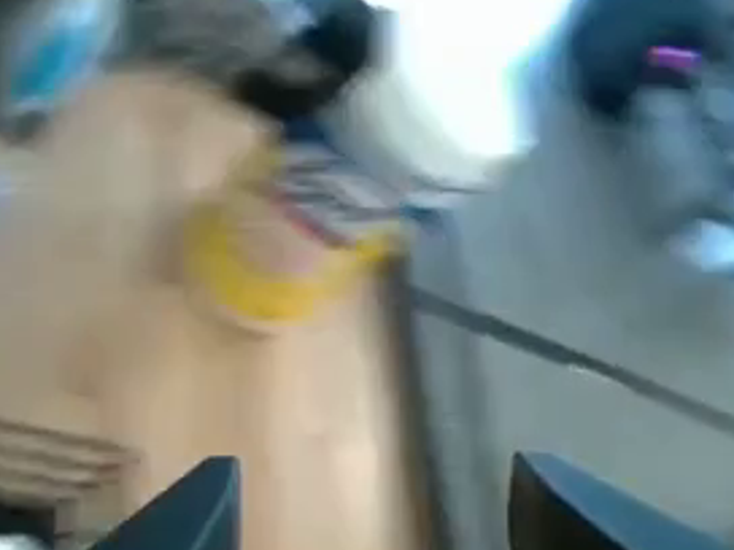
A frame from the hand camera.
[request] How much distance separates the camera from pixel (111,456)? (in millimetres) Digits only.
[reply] 468
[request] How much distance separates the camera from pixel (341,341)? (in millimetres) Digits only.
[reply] 643
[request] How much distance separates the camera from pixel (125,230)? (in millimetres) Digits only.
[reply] 556
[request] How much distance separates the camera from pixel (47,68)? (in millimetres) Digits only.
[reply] 191
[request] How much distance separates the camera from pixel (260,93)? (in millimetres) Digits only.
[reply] 296
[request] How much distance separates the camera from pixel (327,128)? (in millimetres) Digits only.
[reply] 478
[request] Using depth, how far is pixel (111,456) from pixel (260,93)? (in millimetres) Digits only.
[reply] 257
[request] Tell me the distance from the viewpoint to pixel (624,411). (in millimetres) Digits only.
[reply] 2604
